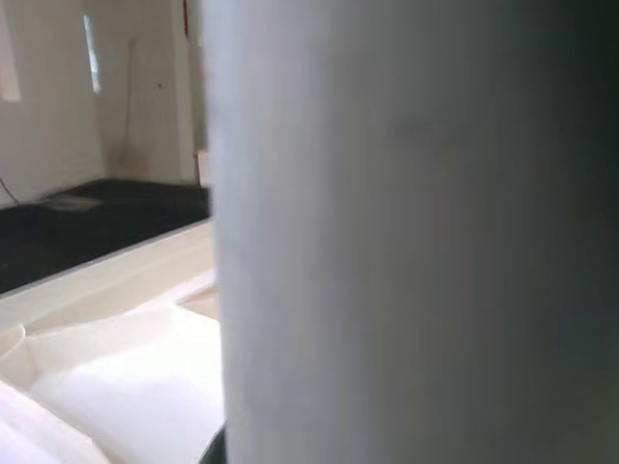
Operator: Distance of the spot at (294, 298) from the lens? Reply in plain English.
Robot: About 0.059 m from the camera.
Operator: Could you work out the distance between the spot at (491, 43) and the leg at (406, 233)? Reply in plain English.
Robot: Best guess: 0.021 m.
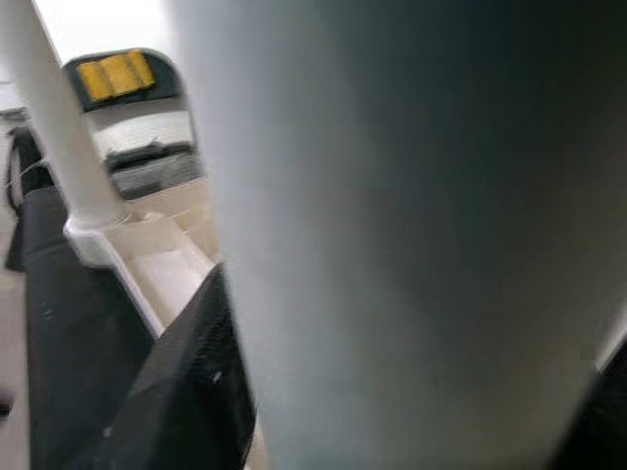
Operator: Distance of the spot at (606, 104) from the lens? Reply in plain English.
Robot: About 0.040 m from the camera.
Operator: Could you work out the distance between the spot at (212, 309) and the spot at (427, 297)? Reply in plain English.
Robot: Best guess: 0.037 m.
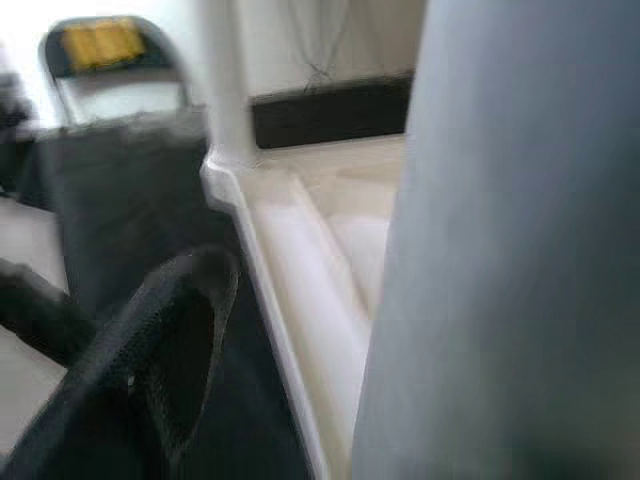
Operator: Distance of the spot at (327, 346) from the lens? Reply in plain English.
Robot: About 0.200 m from the camera.
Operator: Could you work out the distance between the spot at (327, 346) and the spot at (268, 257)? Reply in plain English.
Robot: Best guess: 0.077 m.
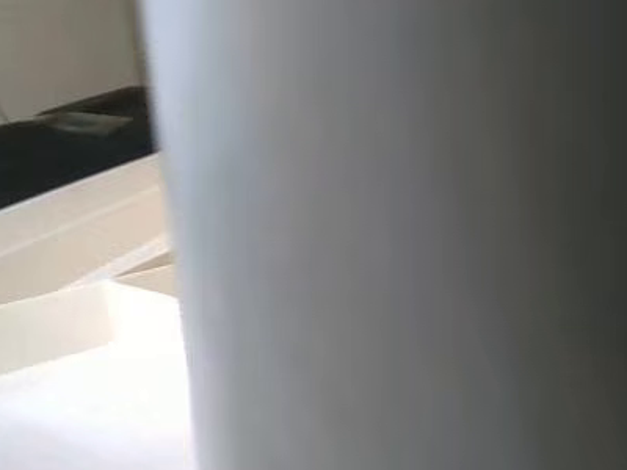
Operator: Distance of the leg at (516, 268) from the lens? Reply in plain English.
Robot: About 0.062 m from the camera.
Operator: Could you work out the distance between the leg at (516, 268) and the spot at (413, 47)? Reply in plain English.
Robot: Best guess: 0.024 m.
